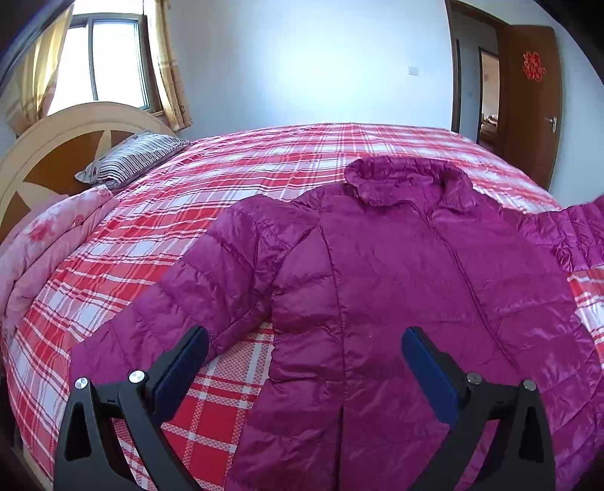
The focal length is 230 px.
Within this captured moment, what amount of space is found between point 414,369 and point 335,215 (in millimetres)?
245

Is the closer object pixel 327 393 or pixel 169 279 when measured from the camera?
pixel 327 393

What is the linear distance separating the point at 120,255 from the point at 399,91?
2278 millimetres

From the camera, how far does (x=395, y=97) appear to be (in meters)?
1.595

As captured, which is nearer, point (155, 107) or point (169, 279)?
point (169, 279)

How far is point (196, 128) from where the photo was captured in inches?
74.28

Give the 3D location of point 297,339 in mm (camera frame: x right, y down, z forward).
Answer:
(-5, 64, 180)

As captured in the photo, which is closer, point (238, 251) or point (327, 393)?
point (327, 393)

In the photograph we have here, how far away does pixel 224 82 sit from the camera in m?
1.594

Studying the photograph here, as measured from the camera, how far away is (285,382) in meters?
0.156

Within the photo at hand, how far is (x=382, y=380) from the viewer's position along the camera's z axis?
0.138 metres

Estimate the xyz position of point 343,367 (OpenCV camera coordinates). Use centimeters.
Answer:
(2.8, 7.6, 15.1)

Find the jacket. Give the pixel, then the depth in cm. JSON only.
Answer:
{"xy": [396, 271], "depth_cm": 21.3}

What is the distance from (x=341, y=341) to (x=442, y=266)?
0.143 m

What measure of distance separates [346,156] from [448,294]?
1.650 feet

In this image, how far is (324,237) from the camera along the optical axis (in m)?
0.251

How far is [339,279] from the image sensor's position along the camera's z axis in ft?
0.672

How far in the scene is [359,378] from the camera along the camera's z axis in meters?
0.143
